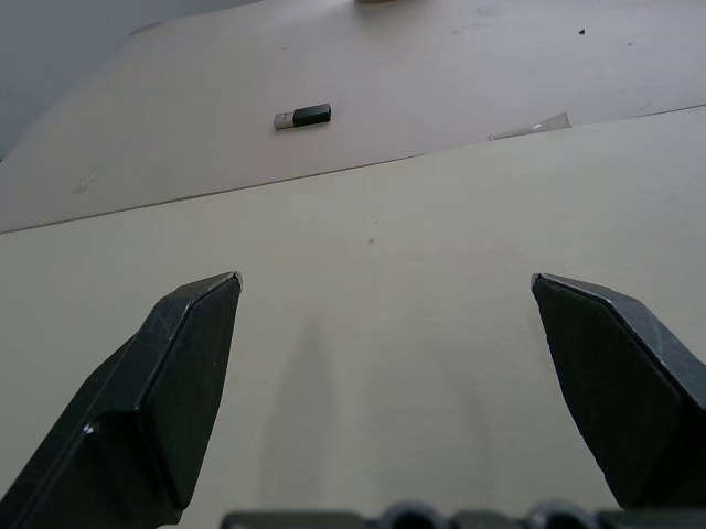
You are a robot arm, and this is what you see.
Tell me the distance from the viewpoint to the small dark stick at (x=303, y=116). I need it in cm.
=> 24.5
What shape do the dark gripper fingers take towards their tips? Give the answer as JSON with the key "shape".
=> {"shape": "tapered wedge"}
What is the distance between the spot at pixel (x=578, y=374) and the small dark stick at (x=303, y=116), measured point to point in cm?
=> 20.6
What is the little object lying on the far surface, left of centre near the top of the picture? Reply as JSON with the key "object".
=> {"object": "USB flash drive"}
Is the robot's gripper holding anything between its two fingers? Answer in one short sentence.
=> No, the gripper isn't holding anything.
